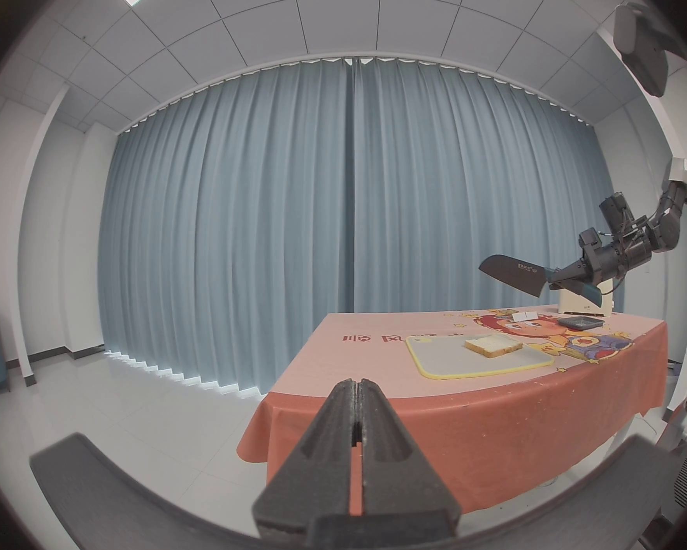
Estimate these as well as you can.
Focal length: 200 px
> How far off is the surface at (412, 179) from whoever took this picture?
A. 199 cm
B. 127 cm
B
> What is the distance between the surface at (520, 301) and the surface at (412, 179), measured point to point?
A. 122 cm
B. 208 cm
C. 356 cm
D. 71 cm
A
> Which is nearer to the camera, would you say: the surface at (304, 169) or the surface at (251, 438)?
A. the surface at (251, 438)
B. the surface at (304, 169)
A
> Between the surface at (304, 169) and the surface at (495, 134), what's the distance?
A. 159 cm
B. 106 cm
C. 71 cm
A
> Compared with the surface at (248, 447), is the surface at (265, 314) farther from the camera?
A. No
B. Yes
B
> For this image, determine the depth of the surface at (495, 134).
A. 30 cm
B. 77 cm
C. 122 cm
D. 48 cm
C
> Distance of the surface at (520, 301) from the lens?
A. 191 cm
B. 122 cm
B
